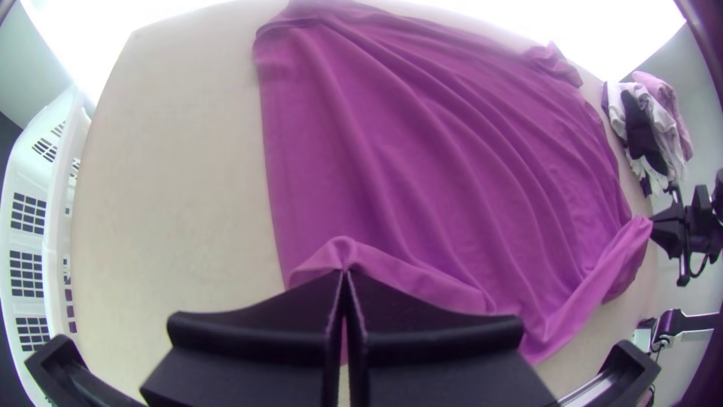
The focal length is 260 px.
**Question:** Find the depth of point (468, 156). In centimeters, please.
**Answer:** 23.2cm

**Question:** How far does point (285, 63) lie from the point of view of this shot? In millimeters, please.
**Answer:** 239mm

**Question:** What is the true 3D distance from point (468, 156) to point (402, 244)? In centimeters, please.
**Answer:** 11.6cm

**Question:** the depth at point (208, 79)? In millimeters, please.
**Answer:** 226mm

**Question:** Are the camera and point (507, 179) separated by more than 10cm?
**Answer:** yes

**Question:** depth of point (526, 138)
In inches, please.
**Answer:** 10.0in

